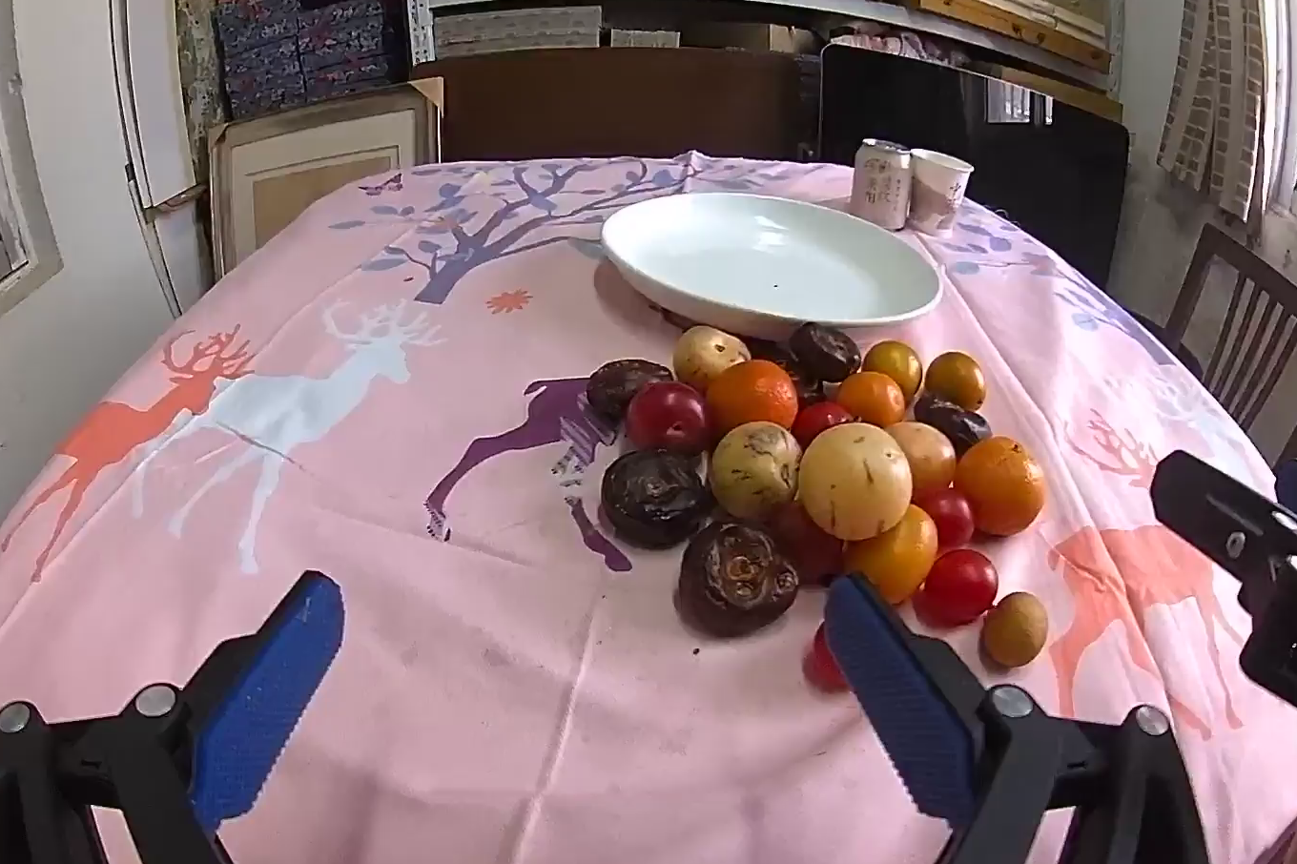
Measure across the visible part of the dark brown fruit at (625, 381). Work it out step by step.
Physical size ≈ 3.8 cm
Opposite edges: (592, 408), (651, 361)
Apparent size = √((651 - 592)² + (408 - 361)²) = 75 px
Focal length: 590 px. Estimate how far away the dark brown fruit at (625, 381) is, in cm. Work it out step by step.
Depth = focal length · physical size / apparent size = 590 · 3.8 / 75 = 29.9 cm
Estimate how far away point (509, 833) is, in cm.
13.7
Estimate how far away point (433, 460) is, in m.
0.276
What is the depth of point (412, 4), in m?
1.082
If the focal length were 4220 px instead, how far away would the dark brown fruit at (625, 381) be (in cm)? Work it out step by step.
Depth = focal length · physical size / apparent size = 4220 · 3.8 / 75 = 213.8 cm
